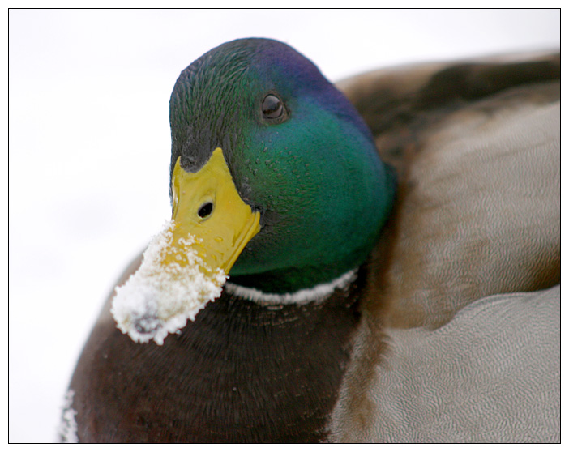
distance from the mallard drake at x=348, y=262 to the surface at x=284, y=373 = 1.4 inches.
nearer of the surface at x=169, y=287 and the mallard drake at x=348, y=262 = The surface at x=169, y=287.
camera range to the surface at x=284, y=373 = 9.6 inches.
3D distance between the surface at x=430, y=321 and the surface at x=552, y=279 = 1.4 inches.
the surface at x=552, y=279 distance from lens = 9.7 inches.
